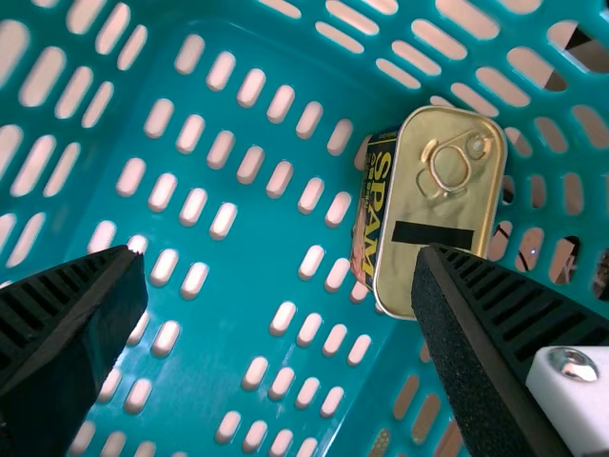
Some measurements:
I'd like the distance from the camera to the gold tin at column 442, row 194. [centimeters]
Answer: Roughly 18 cm.
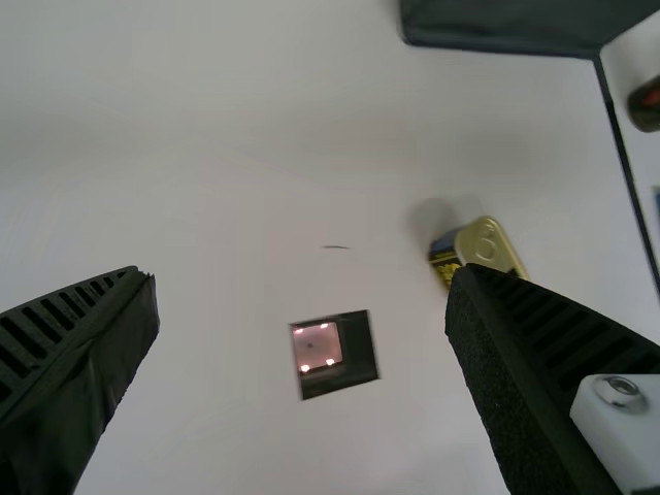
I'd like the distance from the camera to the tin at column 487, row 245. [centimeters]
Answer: Roughly 35 cm.
